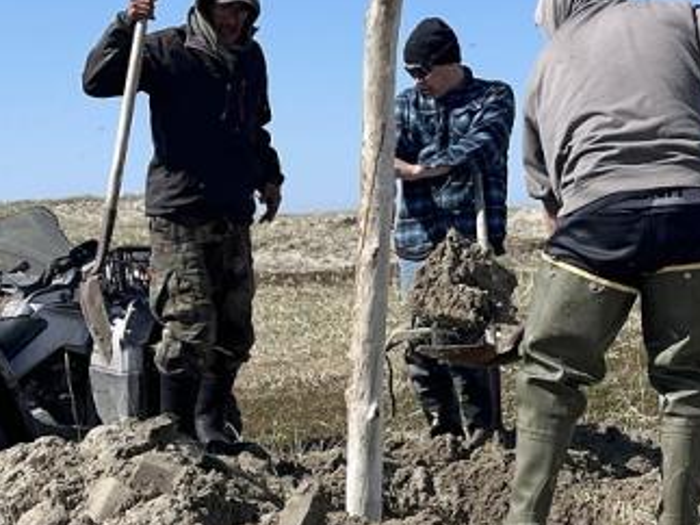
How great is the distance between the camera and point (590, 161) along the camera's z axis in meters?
4.16

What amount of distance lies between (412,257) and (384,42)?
1.68m

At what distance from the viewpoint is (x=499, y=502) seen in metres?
5.37

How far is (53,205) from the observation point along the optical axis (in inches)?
1764

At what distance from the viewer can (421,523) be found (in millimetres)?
4708

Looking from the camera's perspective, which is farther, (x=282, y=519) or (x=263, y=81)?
(x=263, y=81)

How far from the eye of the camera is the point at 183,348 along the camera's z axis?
592 cm

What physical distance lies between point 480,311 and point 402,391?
4.15m

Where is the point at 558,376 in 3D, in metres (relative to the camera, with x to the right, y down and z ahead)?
(0.66, 0.36, 4.15)

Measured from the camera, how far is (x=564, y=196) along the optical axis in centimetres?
432

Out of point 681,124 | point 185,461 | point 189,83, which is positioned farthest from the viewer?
point 189,83

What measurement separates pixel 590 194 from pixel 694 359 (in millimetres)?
621

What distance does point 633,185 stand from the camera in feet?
13.3

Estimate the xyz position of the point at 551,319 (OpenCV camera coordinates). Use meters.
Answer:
(0.64, 0.18, 4.14)

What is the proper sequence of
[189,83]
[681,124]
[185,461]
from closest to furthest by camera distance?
[681,124] → [185,461] → [189,83]

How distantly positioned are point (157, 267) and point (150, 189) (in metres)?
0.34

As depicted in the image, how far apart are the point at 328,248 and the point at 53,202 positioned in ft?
61.5

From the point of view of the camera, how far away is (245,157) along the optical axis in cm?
610

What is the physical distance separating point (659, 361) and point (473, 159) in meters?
2.26

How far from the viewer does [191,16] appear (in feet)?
20.1

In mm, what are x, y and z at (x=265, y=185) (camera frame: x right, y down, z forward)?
(-398, -368, 6431)

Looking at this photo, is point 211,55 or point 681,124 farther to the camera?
point 211,55

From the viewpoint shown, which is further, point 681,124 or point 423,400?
point 423,400
